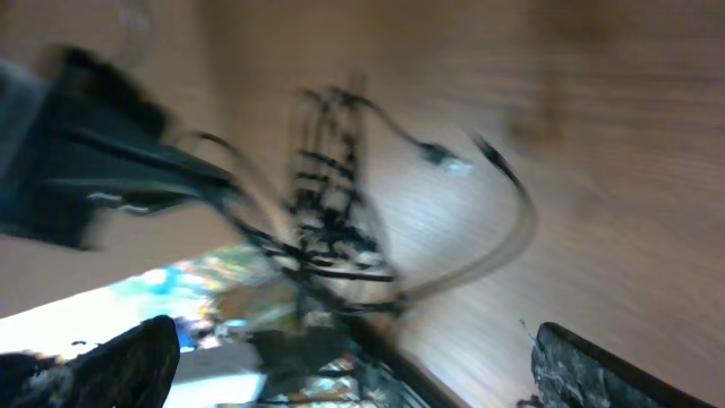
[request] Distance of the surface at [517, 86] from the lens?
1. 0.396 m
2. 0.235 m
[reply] 2
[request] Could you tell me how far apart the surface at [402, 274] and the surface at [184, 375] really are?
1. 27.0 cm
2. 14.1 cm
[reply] 1
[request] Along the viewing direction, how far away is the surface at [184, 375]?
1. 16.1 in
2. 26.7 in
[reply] 1
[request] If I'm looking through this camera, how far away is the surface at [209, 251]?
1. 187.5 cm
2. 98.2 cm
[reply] 2
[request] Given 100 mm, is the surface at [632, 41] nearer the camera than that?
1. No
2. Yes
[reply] 1
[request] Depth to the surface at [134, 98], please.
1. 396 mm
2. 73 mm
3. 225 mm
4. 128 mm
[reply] 3
